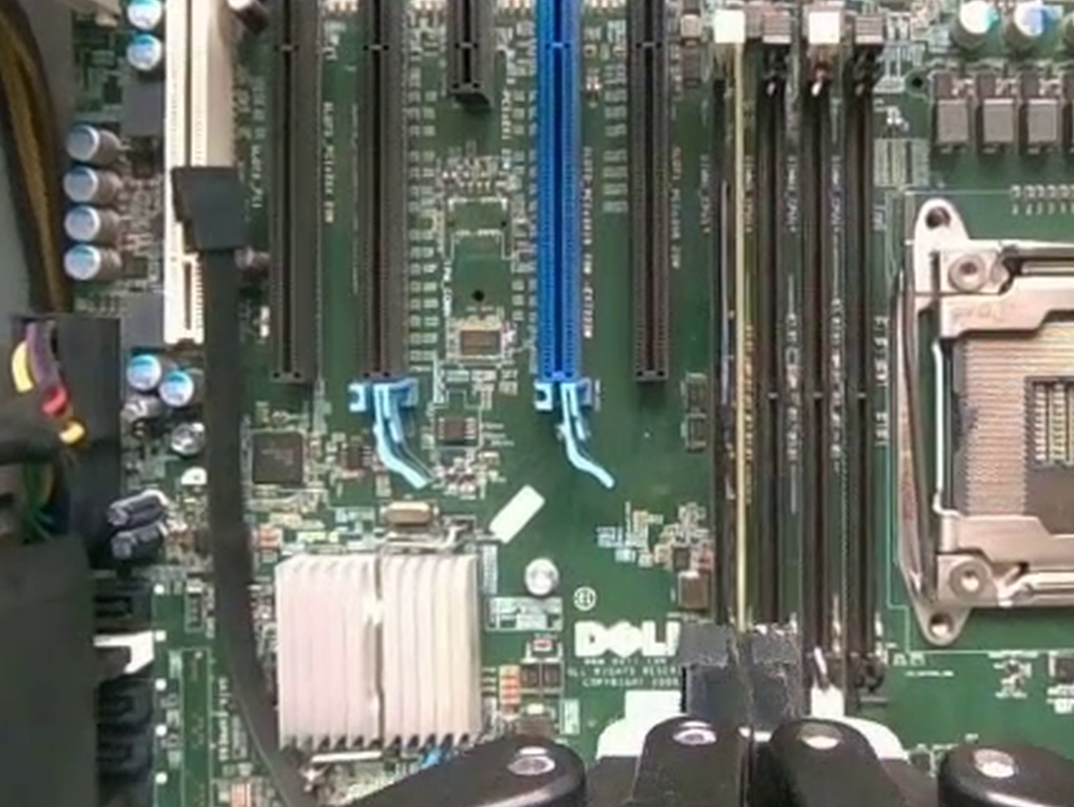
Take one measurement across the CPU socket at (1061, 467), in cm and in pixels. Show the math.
Real span ~ 8.4 cm
Opposite edges: (1057, 243), (1065, 606)
Span in the image = sqrt((1065 - 1057)**2 + (606 - 243)**2) = 363 px
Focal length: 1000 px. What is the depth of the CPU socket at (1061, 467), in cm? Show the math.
Distance = focal length * real span / span in the image = 1000 * 8.4 / 363 = 23.1 cm
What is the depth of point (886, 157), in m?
0.232
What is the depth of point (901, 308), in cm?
22.2
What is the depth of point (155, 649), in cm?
23.2
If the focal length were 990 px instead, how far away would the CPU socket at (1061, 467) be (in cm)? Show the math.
Distance = focal length * real span / span in the image = 990 * 8.4 / 363 = 22.9 cm
